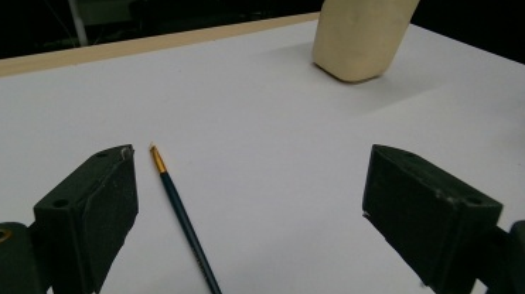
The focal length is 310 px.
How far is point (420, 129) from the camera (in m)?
0.330
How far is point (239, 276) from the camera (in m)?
0.194
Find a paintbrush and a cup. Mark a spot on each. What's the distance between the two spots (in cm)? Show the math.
Paintbrush: at (186, 224), depth ≈ 21.6 cm
Cup: at (360, 33), depth ≈ 34.3 cm
Offset in the image plane ≈ 25.9 cm
Depth offset = 34.3 − 21.6 = 12.7 cm
Straight-line distance = √(offset in the image plane² + depth offset²) = √(25.9² + 12.7²) = 28.8 cm
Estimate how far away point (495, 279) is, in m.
0.068
